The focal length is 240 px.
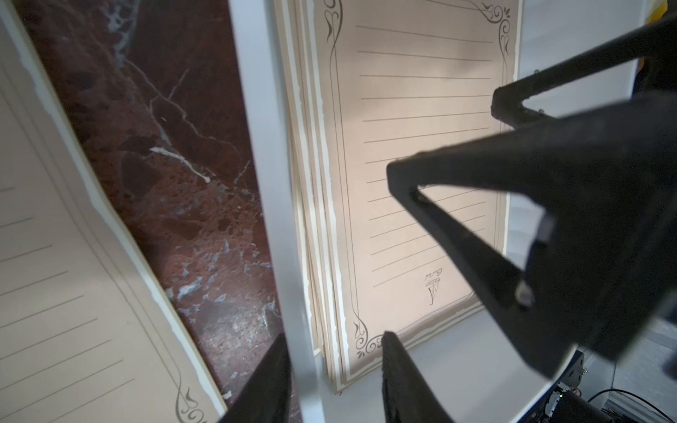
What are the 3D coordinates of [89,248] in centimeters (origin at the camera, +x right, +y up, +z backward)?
(-10.8, -1.6, -10.4)

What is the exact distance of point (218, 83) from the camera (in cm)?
11.6

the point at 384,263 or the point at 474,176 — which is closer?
the point at 474,176

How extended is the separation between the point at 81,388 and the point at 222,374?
6.2 centimetres

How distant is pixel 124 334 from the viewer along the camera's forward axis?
11.5cm

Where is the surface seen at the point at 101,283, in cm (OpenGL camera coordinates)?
(-10.7, -3.1, -10.8)

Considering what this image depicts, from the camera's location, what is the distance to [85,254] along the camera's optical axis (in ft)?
0.34

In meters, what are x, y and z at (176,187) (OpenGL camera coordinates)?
(-0.078, 0.010, -0.115)

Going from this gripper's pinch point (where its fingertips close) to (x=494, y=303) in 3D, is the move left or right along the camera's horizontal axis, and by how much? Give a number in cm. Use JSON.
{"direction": "right", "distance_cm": 5.0}

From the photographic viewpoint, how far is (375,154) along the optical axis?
156mm

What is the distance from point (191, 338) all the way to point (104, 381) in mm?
39

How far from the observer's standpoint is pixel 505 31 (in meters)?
0.19

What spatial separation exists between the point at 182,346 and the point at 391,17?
0.21 meters

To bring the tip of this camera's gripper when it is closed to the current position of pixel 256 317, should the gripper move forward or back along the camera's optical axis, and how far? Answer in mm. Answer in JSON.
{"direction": "forward", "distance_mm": 50}

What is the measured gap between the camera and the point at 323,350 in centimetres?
16.5

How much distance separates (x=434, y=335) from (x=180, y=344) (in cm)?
19.9

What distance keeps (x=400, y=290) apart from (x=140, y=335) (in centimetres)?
16.5

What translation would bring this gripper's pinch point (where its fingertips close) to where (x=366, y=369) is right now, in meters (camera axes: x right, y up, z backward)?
(0.023, -0.067, -0.091)

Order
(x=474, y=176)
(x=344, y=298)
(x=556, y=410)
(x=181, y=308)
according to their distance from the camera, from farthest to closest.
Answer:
(x=556, y=410) → (x=344, y=298) → (x=181, y=308) → (x=474, y=176)

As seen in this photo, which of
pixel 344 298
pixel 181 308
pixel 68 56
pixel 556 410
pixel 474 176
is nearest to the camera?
pixel 474 176

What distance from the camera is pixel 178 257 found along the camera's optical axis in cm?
12.1

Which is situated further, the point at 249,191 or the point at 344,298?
the point at 344,298

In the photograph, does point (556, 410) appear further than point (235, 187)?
Yes

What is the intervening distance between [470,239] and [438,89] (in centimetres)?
12.6

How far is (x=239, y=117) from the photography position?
0.401 feet

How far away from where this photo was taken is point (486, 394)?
0.18m

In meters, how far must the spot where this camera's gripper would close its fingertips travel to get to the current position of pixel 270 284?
0.07
